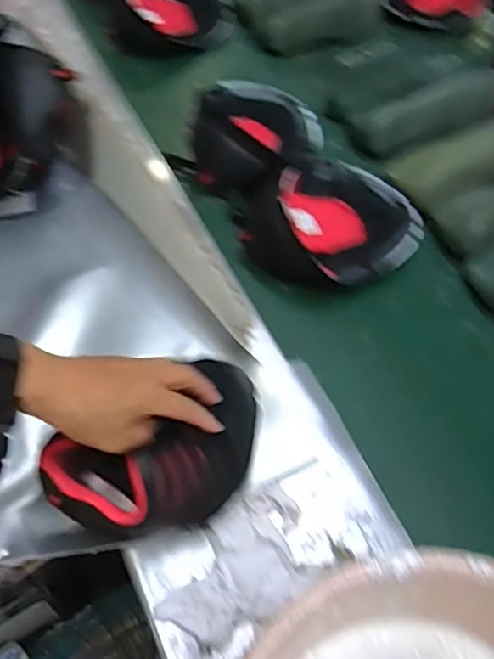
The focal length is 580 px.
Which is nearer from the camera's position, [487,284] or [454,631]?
[454,631]

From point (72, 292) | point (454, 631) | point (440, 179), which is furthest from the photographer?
point (440, 179)

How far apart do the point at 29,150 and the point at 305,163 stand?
353 millimetres

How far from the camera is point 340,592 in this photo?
1.296ft

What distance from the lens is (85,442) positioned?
0.423 metres

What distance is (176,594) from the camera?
479 millimetres

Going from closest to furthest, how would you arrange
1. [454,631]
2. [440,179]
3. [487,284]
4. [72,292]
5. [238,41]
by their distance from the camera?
[454,631], [72,292], [487,284], [440,179], [238,41]

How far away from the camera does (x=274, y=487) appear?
0.549 m

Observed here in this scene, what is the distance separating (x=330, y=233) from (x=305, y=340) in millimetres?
143

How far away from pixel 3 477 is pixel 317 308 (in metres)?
0.434

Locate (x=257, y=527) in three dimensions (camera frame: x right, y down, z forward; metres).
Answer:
(0.009, 0.184, 0.521)

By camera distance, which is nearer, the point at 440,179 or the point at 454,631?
the point at 454,631

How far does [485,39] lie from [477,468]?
0.859 metres

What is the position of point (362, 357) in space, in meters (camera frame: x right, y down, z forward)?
(0.145, 0.039, 0.751)

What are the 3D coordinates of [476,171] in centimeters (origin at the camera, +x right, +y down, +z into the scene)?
(31.4, -21.1, 85.1)

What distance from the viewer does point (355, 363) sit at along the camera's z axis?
752mm

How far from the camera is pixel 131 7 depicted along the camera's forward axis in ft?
3.424

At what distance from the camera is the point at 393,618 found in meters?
0.449

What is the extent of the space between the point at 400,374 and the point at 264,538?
0.314m

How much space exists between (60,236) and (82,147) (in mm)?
158

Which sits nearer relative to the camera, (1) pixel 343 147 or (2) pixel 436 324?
(2) pixel 436 324

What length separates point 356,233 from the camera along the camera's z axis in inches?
32.16

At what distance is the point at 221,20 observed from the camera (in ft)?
3.632
